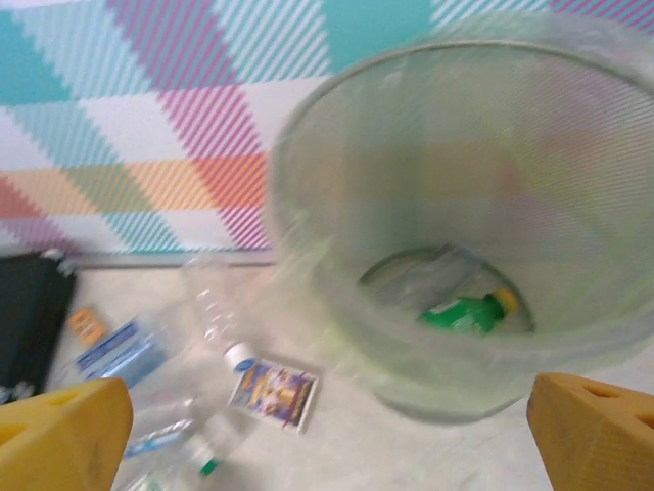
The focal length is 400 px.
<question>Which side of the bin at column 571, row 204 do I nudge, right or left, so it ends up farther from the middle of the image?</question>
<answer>left</answer>
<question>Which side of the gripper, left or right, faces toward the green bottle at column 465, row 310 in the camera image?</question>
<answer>right</answer>
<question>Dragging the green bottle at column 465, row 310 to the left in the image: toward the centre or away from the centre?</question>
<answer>toward the centre</answer>
